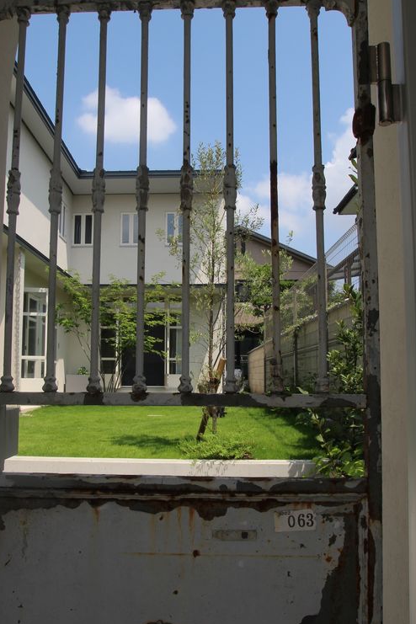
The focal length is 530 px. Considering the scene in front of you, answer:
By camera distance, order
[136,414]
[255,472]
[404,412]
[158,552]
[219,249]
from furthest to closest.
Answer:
[136,414], [219,249], [255,472], [404,412], [158,552]

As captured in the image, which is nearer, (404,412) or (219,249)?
(404,412)

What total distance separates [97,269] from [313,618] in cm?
112

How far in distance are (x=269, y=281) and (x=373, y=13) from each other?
523 centimetres

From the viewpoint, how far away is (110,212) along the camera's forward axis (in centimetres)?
1283

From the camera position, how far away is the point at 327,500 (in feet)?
4.63

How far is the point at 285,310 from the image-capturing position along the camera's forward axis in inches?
328

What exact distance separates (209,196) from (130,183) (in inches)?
248

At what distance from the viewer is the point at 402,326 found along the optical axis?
65.6 inches

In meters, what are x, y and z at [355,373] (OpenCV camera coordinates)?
(1.18, 0.50, 4.37)

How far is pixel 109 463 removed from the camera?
15.4 feet

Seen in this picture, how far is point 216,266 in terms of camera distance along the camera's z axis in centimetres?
743

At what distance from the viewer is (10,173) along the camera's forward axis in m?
1.61

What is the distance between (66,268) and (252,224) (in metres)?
6.73

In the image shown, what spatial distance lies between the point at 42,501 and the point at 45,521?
6cm

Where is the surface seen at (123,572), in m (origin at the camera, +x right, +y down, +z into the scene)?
(-0.23, 0.70, 1.39)

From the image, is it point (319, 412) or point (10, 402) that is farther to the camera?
point (319, 412)

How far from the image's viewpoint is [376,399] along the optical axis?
4.67 ft

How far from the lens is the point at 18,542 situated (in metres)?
1.39

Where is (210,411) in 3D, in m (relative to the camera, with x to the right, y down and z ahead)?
(0.03, 1.14, 6.08)

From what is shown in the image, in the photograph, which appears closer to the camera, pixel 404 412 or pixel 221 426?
pixel 404 412

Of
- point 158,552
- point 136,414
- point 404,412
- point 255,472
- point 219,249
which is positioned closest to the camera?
point 158,552

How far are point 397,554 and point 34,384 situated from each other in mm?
9701
